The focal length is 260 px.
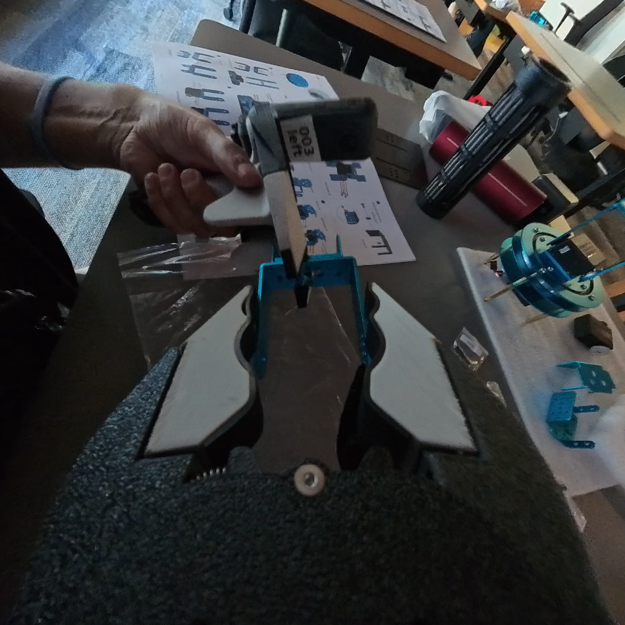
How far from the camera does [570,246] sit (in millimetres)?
290

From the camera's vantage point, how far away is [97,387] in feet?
0.623

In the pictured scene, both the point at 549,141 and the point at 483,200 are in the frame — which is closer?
the point at 483,200

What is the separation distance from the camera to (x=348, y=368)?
256 millimetres

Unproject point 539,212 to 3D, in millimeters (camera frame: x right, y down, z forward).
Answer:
(413, -182, 477)

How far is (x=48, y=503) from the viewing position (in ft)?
0.518

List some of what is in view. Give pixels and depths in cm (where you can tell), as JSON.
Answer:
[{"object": "instruction booklet", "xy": [341, 202], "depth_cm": 35.8}, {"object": "black cylinder", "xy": [490, 142], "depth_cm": 31.4}, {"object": "clear plastic bag", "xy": [175, 267]}, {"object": "blue metal U-shaped bracket", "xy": [359, 304]}, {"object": "round blue assembly", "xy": [548, 280], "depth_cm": 29.0}]

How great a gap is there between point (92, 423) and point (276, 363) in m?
0.135

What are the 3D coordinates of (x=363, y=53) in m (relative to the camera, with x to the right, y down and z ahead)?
(0.164, -0.834, 0.845)

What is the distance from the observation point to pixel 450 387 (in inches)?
3.00

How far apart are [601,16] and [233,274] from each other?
6714 mm

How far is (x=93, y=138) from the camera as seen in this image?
201mm

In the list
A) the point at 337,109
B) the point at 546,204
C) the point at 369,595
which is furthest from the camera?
the point at 546,204

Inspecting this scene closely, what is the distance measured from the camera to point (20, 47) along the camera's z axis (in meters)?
1.305

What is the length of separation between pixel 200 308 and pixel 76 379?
9.9 centimetres

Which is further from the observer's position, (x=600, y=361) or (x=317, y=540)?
(x=600, y=361)

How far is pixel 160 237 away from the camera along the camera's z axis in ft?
0.839

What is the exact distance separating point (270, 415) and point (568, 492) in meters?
0.315
